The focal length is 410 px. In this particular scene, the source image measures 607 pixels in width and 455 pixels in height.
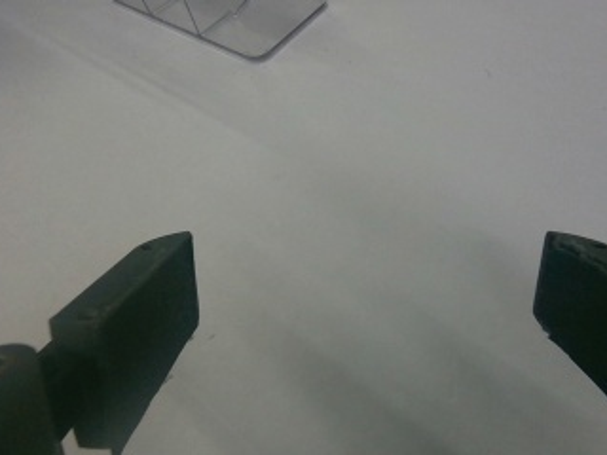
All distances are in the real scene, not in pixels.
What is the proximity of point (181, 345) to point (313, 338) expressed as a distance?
0.05m

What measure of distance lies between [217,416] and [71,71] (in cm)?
20.0

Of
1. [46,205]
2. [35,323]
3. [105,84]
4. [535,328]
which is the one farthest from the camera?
[105,84]

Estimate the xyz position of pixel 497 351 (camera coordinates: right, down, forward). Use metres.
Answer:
(0.059, 0.038, 0.121)

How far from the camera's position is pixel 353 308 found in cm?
13.5

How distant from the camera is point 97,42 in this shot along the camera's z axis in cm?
23.7

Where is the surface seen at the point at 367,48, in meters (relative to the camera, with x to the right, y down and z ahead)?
(0.032, -0.088, 0.201)

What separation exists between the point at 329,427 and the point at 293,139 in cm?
11.3

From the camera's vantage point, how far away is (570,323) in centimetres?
8.2

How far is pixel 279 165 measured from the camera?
0.562 ft

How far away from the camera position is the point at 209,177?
17.4 centimetres

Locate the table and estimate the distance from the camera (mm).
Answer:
(401,143), 168 mm

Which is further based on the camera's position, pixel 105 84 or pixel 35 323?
pixel 105 84

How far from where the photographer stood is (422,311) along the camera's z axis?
13.1 centimetres

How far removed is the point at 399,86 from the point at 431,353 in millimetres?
120

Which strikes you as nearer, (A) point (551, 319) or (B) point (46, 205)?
(A) point (551, 319)

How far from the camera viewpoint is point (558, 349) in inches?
4.67

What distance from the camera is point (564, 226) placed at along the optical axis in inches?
5.45
